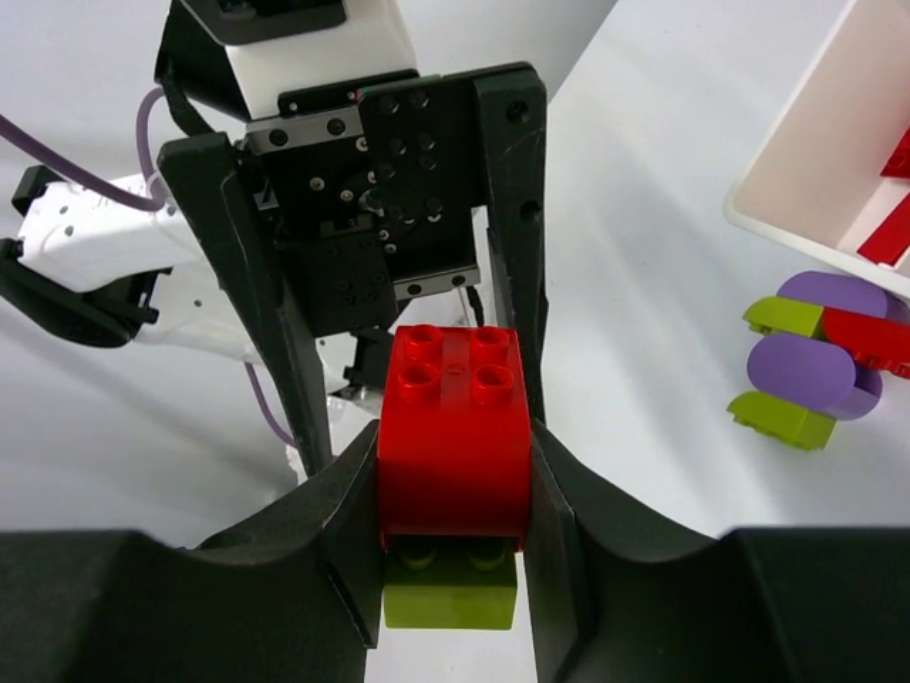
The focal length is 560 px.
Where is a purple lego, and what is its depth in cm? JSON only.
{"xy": [811, 373], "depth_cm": 31.2}
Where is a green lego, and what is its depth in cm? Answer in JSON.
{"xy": [794, 426], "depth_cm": 31.3}
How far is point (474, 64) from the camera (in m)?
0.74
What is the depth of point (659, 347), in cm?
44.9
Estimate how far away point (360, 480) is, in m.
0.10
